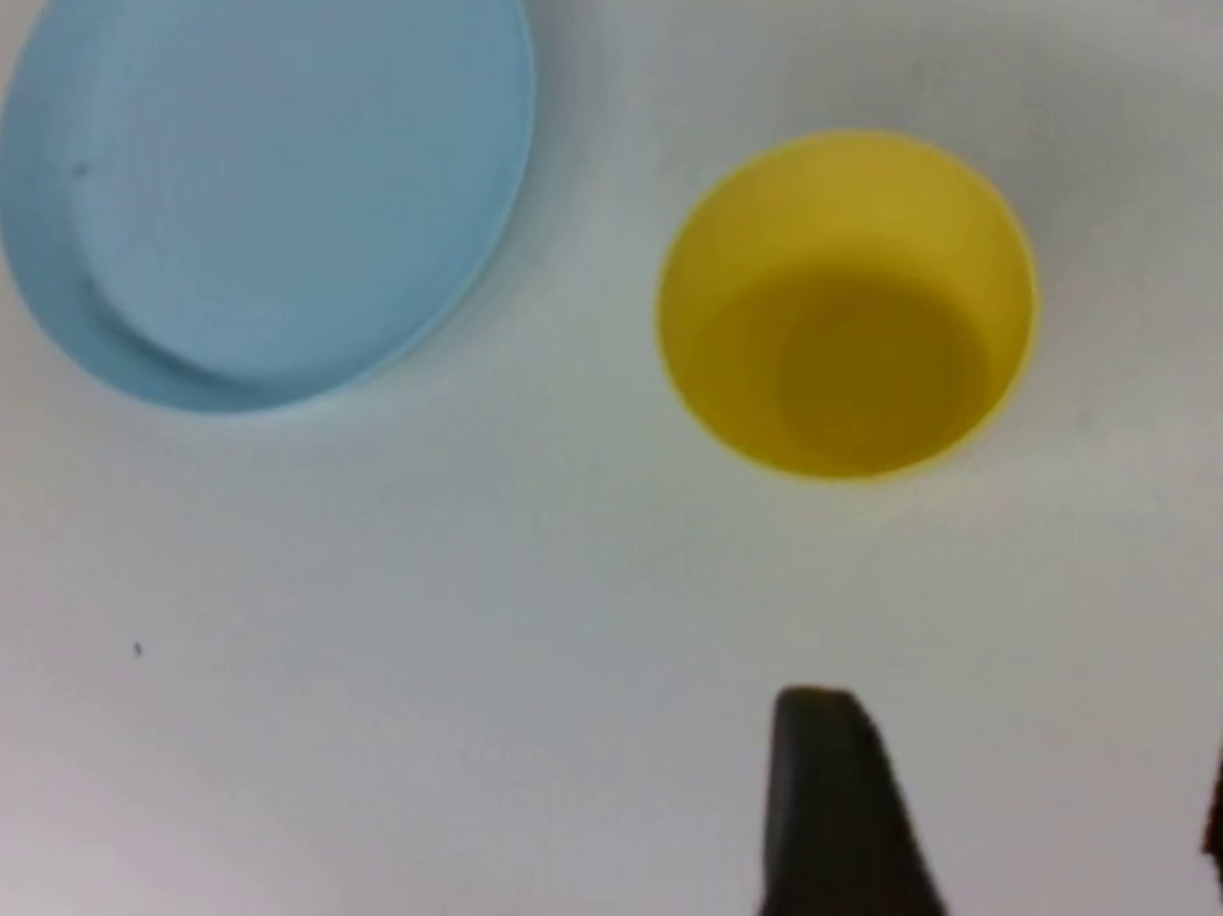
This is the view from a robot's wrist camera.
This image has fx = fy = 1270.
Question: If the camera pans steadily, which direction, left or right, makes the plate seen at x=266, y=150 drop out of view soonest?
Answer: Right.

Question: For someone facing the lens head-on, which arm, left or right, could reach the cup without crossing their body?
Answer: Left.

